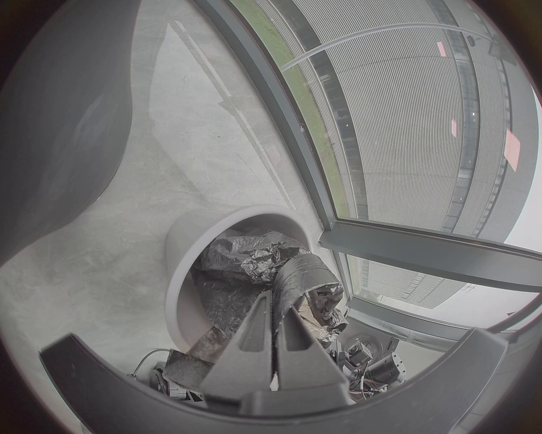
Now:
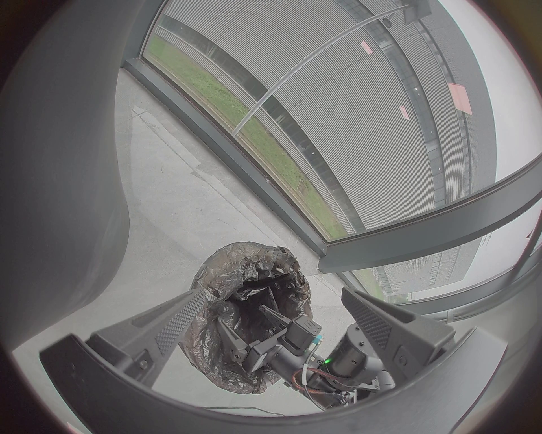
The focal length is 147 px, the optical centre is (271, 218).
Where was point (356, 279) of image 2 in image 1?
[347, 263]
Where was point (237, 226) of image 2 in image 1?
[254, 167]
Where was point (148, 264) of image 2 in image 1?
[140, 185]
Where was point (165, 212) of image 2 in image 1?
[175, 128]
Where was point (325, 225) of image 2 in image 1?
[343, 200]
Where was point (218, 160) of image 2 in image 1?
[253, 88]
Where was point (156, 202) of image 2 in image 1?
[167, 114]
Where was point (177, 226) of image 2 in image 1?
[185, 148]
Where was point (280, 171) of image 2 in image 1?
[319, 124]
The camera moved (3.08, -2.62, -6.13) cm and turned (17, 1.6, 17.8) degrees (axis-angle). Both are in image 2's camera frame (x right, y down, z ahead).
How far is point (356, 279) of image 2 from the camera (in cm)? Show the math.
In image 1: (347, 263)
Lens distortion: too large to triangulate
Depth by eye ≈ 103.1 cm
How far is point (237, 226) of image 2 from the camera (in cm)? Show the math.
In image 1: (254, 167)
Lens distortion: small
With the camera's turn undone = (254, 167) rotated by (-17, -1.6, -17.8) degrees = (243, 220)
Disparity in x = 243 - 237 = 6 px, too small to triangulate
Depth by eye ≈ 50.2 cm
